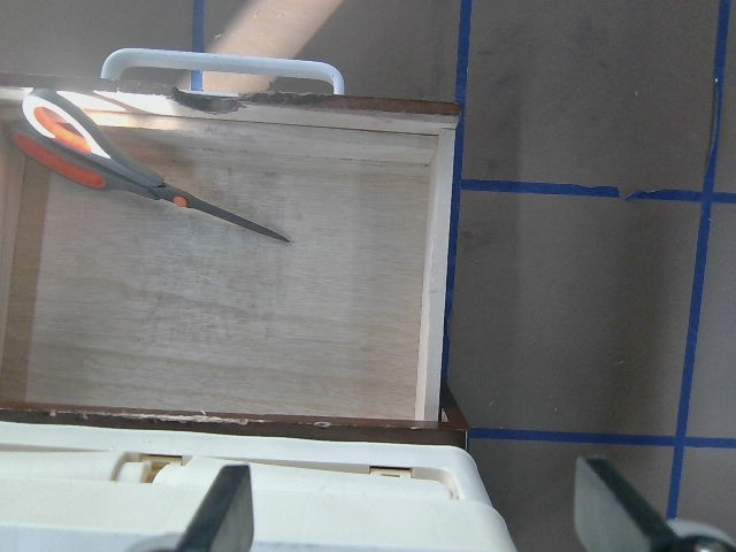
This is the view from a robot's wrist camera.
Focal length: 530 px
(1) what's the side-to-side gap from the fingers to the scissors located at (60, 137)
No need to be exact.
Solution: 22 cm to the left
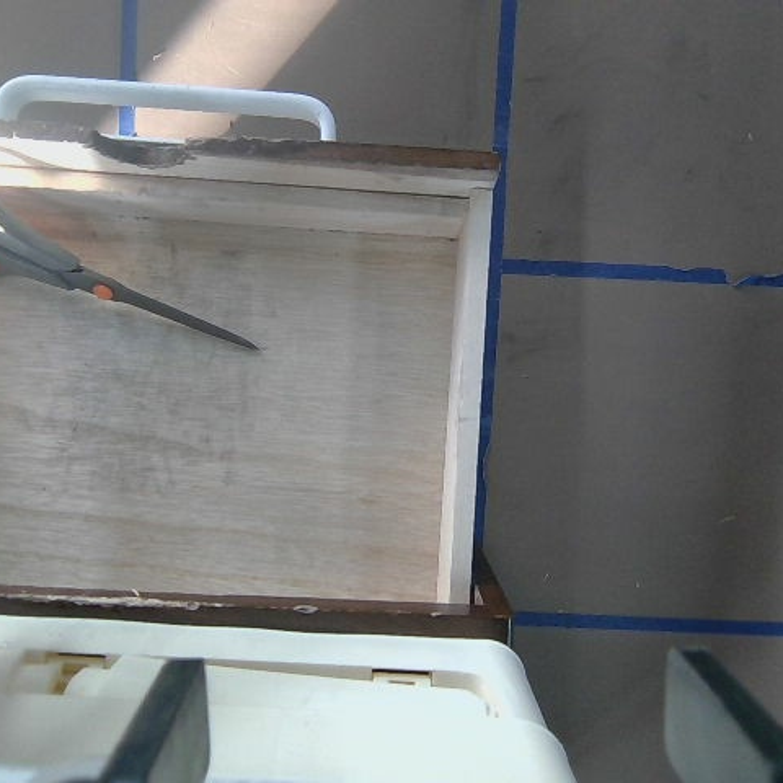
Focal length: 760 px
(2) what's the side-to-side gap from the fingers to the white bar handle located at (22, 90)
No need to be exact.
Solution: 18 cm to the left
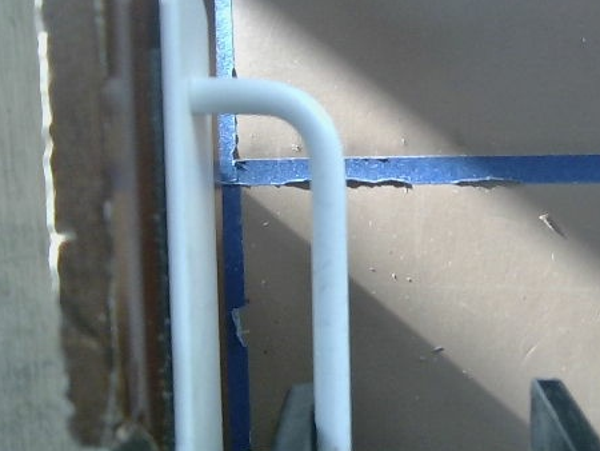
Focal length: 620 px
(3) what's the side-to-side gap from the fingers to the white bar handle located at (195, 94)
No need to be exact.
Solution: 5 cm to the left
